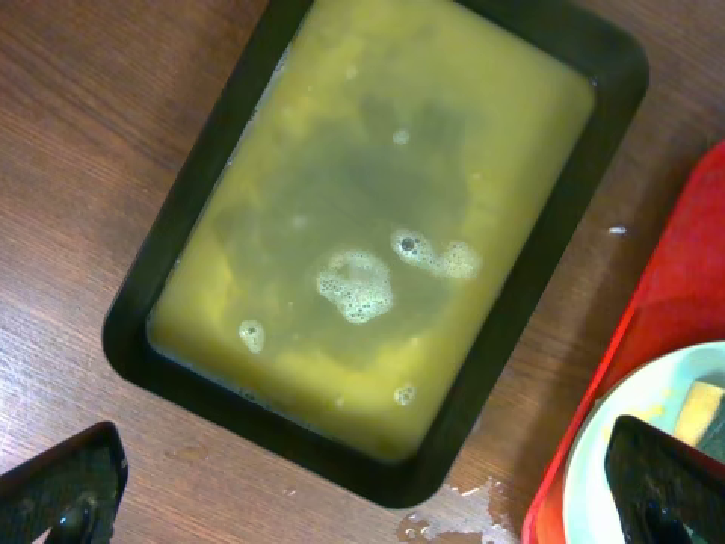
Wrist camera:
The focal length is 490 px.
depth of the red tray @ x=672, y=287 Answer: Approx. 290 millimetres.
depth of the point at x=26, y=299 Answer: Approx. 278 millimetres.
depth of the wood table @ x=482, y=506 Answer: Approx. 292 millimetres.
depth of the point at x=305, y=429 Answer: Approx. 283 millimetres.
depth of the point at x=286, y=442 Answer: Approx. 268 millimetres.
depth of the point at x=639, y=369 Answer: Approx. 280 millimetres.
